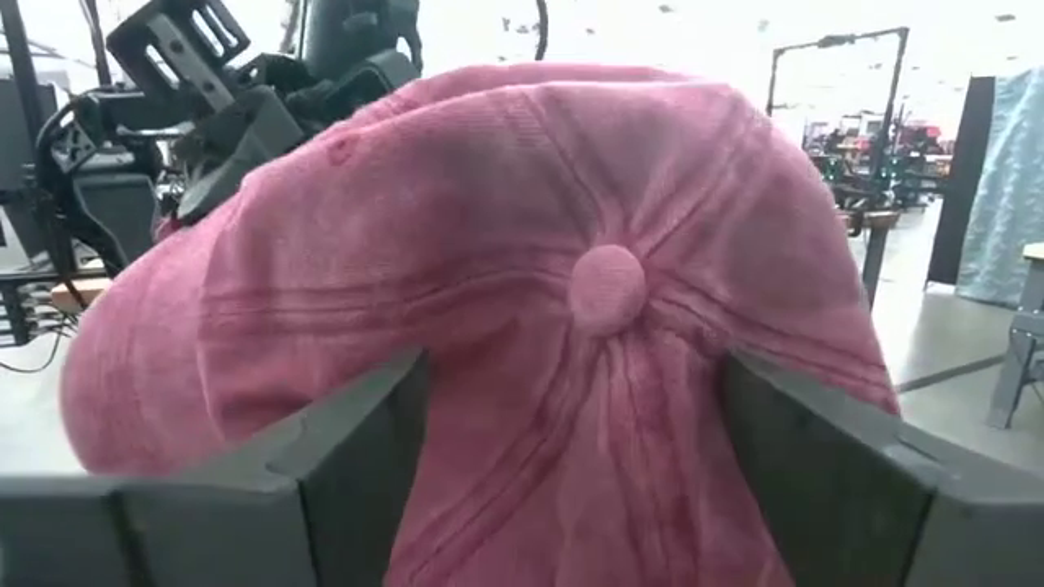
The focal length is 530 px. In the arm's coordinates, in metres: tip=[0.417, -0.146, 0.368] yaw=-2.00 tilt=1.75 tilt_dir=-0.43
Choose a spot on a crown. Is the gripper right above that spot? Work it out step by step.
Crown: at (604, 286)
Where the gripper would land: (571, 379)
Gap right in the image ≈ 0.006 m
Gap up in the image ≈ -0.003 m
Image right, in the arm's axes = (cos(yaw), sin(yaw)) = (cos(-2.00), sin(-2.00)) = (-0.416, -0.909)
Image up, in the arm's axes = (-sin(yaw), cos(yaw)) = (0.909, -0.416)
Move = gap right * image right + gap up * image up = 0.006 * (-0.416, -0.909) + (-0.003) * (0.909, -0.416) = (-0.005, -0.004) m
New position = tip + move = (0.417, -0.146) + (-0.005, -0.004) = (0.412, -0.150) m
Distance to move = sqrt((-0.005)^2 + (-0.004)^2) = 0.006 m
Lined up (within 0.02 m)? 0.006 < 0.02, so yes
